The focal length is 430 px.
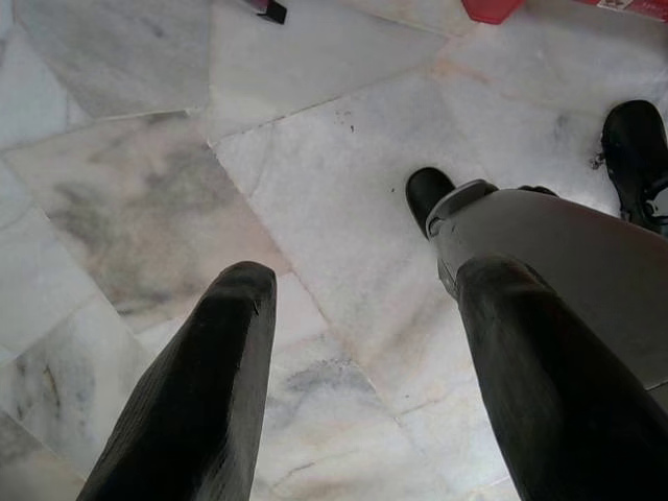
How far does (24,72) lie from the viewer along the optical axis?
0.62 meters

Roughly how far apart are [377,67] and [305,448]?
0.61m

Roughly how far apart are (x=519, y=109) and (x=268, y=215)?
38.4 centimetres

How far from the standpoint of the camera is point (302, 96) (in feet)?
1.95

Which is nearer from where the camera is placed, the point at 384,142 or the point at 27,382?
the point at 384,142

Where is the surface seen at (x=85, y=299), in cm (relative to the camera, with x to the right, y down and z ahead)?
(-43.1, 7.9, 69.4)

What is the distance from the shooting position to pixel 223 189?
631 millimetres

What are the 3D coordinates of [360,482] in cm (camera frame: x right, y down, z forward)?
(2.8, 39.7, 72.2)

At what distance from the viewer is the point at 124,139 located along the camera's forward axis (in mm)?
627

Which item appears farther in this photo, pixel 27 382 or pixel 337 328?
pixel 27 382

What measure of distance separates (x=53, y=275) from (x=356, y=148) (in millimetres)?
540

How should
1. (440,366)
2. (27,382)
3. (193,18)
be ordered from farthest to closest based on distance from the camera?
(27,382) > (440,366) > (193,18)

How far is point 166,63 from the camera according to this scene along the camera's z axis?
0.60 meters

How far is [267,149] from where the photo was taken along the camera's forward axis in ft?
2.01

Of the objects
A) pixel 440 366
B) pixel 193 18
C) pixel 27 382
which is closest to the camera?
pixel 193 18

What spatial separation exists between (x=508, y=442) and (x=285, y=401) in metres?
0.67

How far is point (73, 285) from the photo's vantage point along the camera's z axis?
69.1cm

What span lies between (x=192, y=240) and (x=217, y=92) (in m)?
0.22

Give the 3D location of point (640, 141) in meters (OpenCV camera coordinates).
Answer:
(0.383, -0.143, 0.547)

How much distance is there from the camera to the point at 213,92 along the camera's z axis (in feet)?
1.97

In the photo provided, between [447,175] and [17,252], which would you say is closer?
[447,175]

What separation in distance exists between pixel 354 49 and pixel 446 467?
664mm

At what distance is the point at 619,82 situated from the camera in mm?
562
